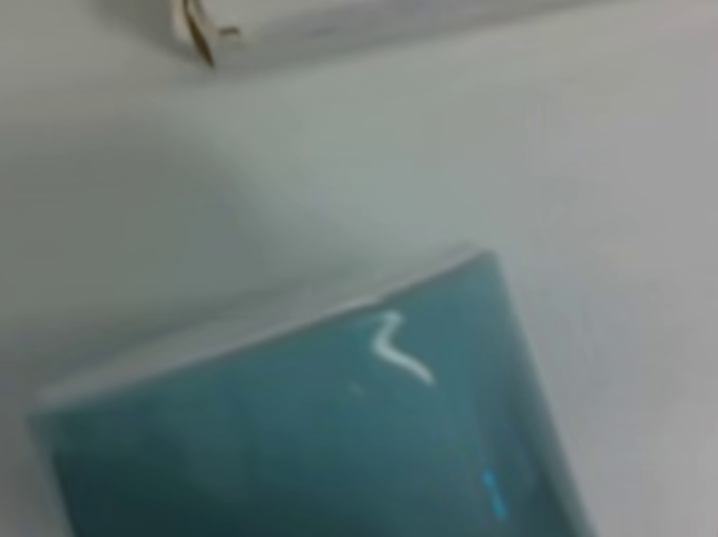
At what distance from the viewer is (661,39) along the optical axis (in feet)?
0.599

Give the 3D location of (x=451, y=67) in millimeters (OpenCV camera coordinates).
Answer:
(17, -38, 178)

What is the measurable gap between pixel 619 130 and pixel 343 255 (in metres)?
0.057

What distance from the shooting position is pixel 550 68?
7.10 inches

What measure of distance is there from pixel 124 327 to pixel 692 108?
11.4cm

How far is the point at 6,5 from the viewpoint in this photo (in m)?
0.171

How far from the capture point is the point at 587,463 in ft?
0.589

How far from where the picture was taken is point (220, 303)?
17.3 cm

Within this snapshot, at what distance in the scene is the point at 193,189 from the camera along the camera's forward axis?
17.3 centimetres

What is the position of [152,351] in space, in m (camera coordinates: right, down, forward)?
(-0.038, 0.015, 0.169)

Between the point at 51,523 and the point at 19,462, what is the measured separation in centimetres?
1.3

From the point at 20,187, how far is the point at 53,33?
0.095 ft

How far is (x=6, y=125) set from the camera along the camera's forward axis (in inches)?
6.70

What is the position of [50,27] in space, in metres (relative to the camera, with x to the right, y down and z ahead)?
(-0.057, -0.044, 0.171)

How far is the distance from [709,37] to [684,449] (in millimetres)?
78

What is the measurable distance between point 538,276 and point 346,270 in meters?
0.036

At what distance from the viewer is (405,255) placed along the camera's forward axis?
0.176 meters

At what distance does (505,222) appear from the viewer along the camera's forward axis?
0.587 ft
